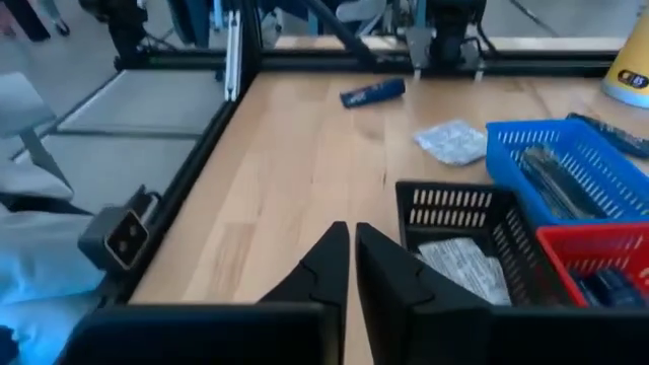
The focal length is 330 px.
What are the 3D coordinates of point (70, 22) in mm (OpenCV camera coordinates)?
(-2577, -1613, 3332)

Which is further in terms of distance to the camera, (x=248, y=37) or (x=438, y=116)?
(x=248, y=37)

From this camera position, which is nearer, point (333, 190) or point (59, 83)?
point (333, 190)

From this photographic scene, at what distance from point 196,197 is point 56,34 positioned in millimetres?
4259

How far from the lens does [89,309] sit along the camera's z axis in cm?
28.1

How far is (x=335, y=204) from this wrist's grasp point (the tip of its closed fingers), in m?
0.26

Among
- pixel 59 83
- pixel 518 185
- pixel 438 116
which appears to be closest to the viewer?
pixel 518 185

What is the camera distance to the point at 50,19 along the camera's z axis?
321.8cm

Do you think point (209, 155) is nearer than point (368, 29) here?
Yes

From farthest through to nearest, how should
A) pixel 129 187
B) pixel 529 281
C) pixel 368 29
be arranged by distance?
1. pixel 368 29
2. pixel 129 187
3. pixel 529 281

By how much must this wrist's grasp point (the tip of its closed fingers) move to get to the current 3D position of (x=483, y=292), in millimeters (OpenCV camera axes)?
(125, 76, 168)

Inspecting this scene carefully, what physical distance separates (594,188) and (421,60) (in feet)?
1.13

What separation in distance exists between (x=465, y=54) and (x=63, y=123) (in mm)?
2443

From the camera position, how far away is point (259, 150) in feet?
1.47

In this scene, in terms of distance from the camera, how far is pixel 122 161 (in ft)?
5.83

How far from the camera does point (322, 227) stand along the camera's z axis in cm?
34.7

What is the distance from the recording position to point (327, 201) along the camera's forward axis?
14.73 inches

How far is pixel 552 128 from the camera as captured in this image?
0.38m

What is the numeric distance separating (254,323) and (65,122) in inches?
105.42

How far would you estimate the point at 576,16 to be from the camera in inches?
120.65

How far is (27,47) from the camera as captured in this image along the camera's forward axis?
313.9cm

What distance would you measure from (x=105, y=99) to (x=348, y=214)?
2567 mm

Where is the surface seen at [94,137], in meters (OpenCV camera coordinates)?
(-1.370, -0.261, 1.962)

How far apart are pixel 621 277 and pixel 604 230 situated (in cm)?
3.8

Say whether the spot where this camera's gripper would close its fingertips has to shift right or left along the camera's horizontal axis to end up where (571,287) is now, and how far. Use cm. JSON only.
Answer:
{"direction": "right", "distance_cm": 16.2}

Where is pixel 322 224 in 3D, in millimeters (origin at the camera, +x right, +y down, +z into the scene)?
(0, 46, 349)

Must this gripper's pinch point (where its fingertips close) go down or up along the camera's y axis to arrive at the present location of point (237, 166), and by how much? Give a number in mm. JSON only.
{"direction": "up", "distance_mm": 37}
